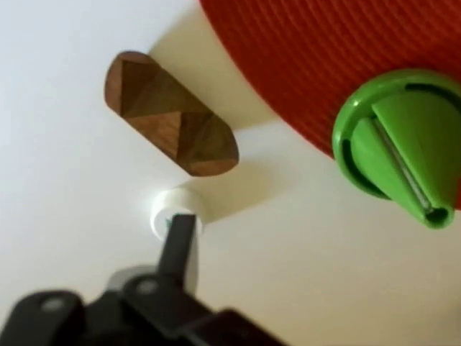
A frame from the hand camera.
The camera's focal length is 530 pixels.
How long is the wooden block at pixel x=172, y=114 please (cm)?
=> 7.4cm.
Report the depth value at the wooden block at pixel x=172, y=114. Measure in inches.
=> 9.6in.
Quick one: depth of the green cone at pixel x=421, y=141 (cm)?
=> 21.9cm.
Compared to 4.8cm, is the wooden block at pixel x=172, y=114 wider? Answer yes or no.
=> No.
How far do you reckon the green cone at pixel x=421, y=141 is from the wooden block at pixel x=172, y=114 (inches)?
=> 4.3in.
